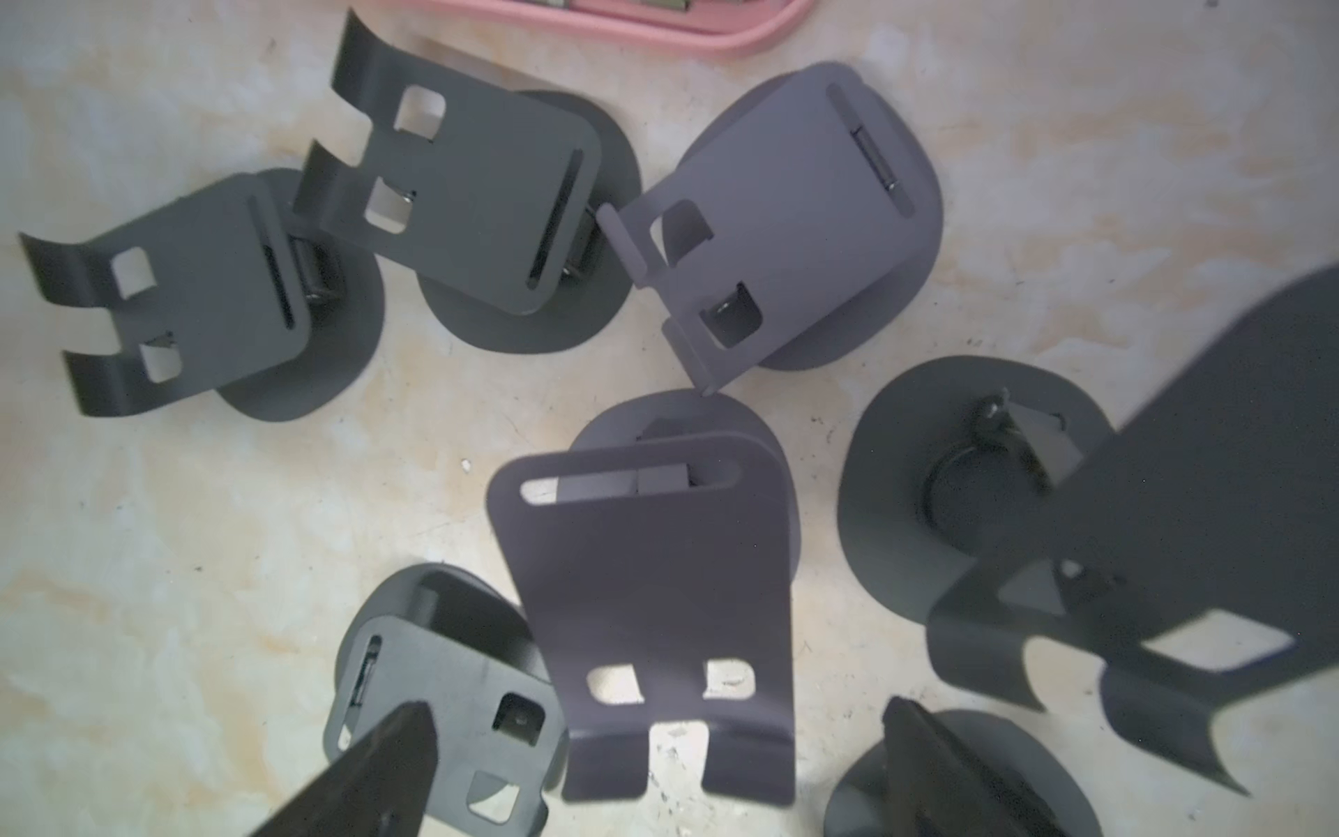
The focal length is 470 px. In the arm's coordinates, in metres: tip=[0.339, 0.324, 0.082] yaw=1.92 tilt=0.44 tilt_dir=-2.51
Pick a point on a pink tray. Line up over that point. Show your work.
Pink tray: at (718, 30)
Going straight down, the gripper lands at: (671, 678)
Offset right in the image ~ 0.009 m
Offset up in the image ~ 0.170 m
Image right, in the arm's axes = (cos(yaw), sin(yaw)) = (cos(1.92), sin(1.92)) = (-0.342, 0.940)
Image up, in the arm's axes = (-sin(yaw), cos(yaw)) = (-0.940, -0.342)
Move = offset right * image right + offset up * image up = 0.009 * (-0.342, 0.940) + 0.170 * (-0.940, -0.342) = (-0.163, -0.050) m
Target = tip + move = (0.339, 0.324) + (-0.163, -0.050) = (0.176, 0.274) m
Length of the move = sqrt((-0.163)**2 + (-0.050)**2) = 0.170 m
Lined up before the move (within 0.02 m)? 0.170 >= 0.02, so no
